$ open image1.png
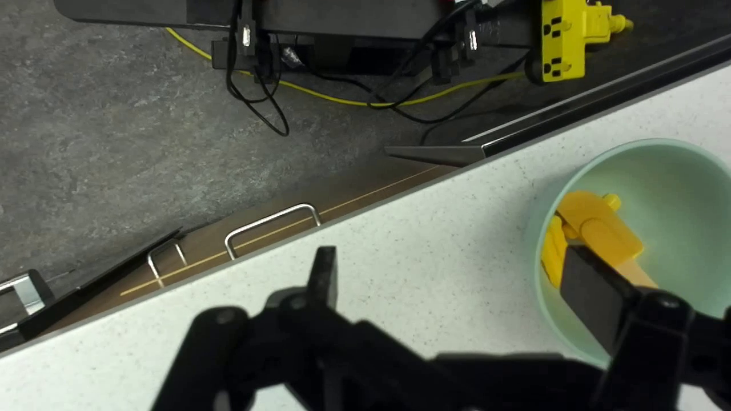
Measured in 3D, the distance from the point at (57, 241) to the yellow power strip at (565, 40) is 54.7 inches.
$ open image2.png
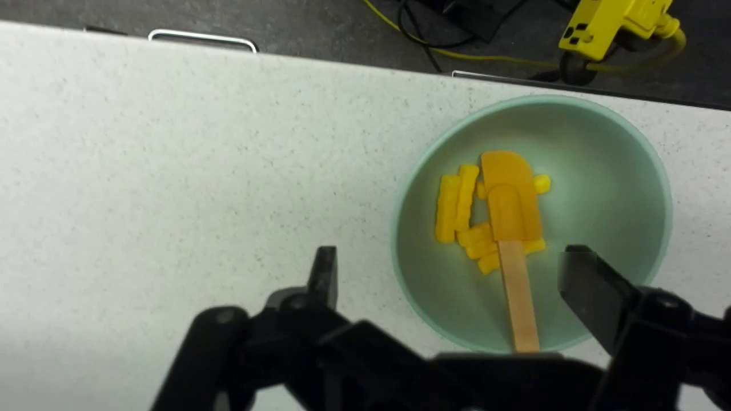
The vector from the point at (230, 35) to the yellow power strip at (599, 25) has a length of 40.4 inches.
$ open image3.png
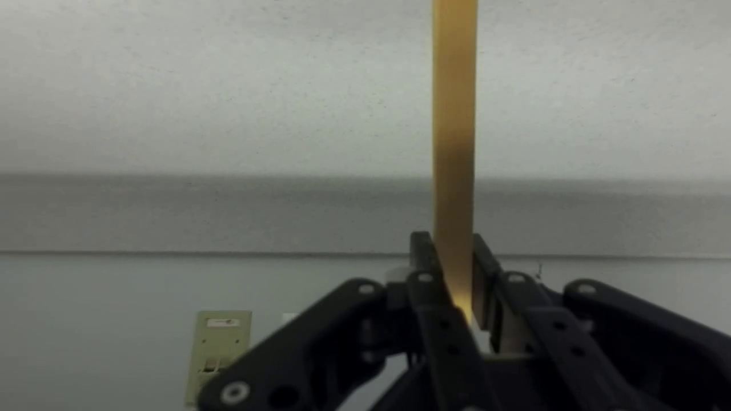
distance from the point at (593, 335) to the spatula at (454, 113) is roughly 2.9 inches
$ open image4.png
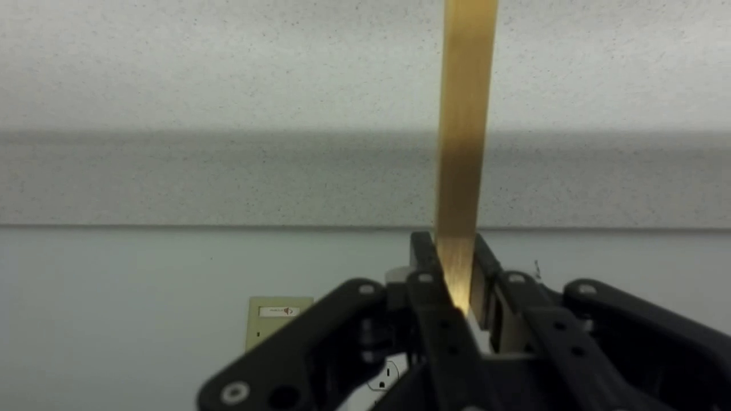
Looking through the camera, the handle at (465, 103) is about 4.8 inches away.
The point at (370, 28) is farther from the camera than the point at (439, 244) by 6.7 inches.
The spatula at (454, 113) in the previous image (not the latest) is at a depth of 5.0 inches.
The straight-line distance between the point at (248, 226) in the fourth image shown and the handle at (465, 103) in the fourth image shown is 16.4 inches.
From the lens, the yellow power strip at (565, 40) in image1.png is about 17.5 inches away.
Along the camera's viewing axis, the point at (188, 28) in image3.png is 13.8 inches out.
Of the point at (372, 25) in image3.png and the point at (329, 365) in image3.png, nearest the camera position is the point at (329, 365) in image3.png.
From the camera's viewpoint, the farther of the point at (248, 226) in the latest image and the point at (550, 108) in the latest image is the point at (248, 226) in the latest image.
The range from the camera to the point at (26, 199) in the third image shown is 23.8 inches.
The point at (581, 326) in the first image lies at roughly 13.4 inches from the camera.
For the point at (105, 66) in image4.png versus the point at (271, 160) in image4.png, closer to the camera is the point at (105, 66) in image4.png.
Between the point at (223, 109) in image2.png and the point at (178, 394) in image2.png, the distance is 10.9 inches.
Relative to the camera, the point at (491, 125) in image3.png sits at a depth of 18.7 inches.
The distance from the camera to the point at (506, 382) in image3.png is 3.5 inches.
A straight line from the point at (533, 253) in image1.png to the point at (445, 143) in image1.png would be 39.4 inches long.
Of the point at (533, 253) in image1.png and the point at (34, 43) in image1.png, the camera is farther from the point at (34, 43) in image1.png.
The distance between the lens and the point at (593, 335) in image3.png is 4.4 inches.
